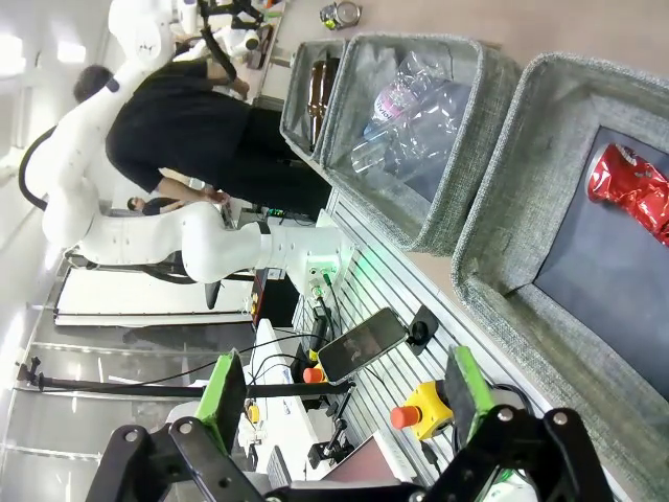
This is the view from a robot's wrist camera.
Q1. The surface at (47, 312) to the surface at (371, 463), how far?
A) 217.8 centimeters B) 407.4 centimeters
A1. B)

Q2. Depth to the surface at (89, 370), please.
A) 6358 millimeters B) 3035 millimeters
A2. B)

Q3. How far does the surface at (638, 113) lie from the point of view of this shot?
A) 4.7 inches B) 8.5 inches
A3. B)

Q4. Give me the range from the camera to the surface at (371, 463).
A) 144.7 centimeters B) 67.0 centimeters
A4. B)

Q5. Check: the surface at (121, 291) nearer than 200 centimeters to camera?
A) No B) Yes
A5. A)

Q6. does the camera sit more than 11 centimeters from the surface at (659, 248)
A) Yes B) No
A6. A)

